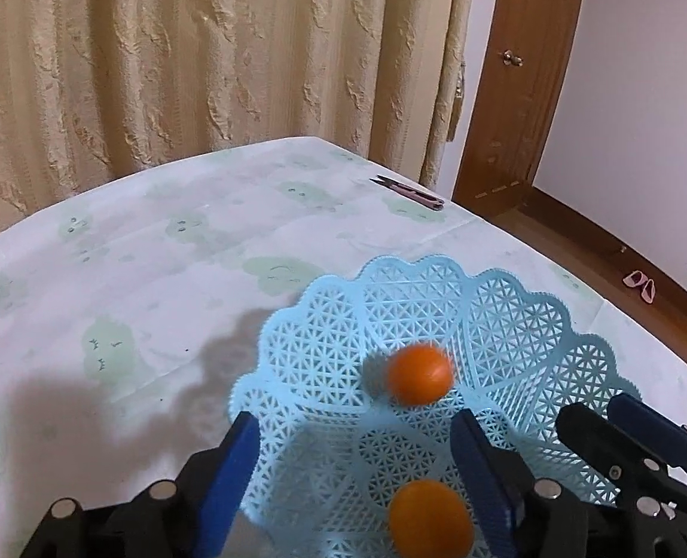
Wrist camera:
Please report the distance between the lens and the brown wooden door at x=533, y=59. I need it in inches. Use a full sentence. The range from the camera to the brown wooden door at x=533, y=59 is 55.8 in.
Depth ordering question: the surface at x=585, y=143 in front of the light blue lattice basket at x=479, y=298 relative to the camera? no
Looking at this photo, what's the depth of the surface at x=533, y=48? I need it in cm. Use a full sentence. From where the picture was taken, the surface at x=533, y=48 is about 136.3 cm away.
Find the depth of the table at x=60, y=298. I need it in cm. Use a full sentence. The table at x=60, y=298 is at a depth of 25.2 cm.
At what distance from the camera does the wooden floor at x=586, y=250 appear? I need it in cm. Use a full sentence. Looking through the camera, the wooden floor at x=586, y=250 is about 203.9 cm away.
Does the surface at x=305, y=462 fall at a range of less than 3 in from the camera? no
